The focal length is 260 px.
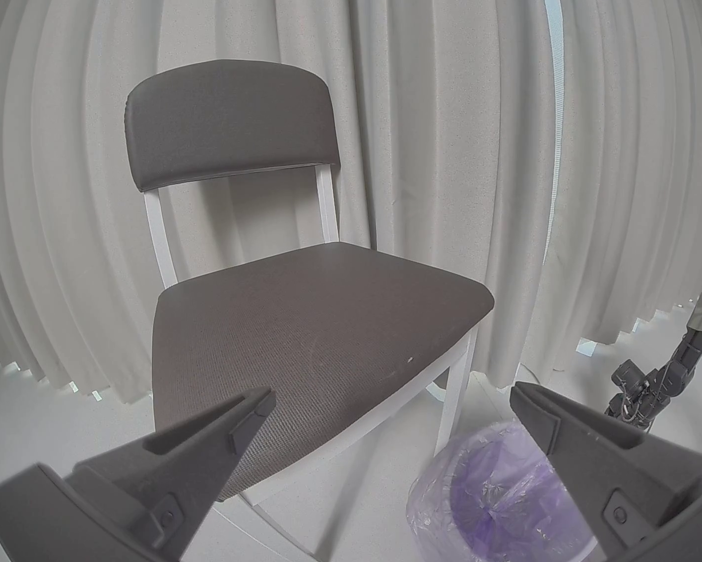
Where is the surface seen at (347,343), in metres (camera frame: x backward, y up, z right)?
(-0.226, -0.055, -0.004)

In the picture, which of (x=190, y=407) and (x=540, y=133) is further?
(x=540, y=133)

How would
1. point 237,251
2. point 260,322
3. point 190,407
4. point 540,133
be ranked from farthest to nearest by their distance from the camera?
point 237,251 → point 540,133 → point 260,322 → point 190,407

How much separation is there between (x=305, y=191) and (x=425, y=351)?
476mm

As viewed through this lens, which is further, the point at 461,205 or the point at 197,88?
the point at 461,205

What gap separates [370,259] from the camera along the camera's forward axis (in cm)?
42.8

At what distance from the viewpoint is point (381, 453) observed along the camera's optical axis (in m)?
0.534

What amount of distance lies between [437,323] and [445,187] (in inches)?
14.25

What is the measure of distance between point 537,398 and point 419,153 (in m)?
0.479

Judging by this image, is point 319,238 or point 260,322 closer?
point 260,322

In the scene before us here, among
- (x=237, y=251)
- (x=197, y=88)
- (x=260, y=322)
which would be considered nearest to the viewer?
(x=260, y=322)

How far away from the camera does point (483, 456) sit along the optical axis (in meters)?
0.323

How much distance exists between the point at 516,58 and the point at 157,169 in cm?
68.0

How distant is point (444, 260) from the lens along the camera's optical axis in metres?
0.553

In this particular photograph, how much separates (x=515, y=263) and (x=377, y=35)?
0.541 m

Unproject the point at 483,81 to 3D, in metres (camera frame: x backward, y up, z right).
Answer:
(-0.349, 0.366, 0.234)

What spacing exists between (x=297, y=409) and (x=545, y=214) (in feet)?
1.801

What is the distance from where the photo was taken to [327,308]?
28.5 cm

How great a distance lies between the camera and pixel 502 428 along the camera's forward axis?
320 millimetres

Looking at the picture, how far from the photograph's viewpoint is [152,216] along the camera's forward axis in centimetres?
36.8

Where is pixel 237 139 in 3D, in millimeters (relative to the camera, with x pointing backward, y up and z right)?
(-388, 235, -199)

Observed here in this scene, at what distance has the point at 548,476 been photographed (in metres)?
0.279

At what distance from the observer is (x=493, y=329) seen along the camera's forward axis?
617mm
